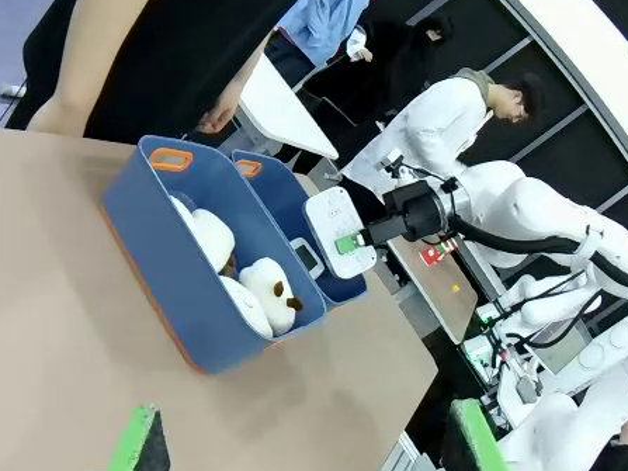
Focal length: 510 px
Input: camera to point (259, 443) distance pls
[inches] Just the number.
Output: 20.8
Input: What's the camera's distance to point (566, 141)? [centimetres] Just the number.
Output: 405.2
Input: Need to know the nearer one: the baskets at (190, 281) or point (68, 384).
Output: point (68, 384)
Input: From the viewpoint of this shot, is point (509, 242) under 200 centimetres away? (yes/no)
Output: Yes
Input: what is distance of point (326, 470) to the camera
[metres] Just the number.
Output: 0.592
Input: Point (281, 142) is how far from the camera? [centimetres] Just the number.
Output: 153.3
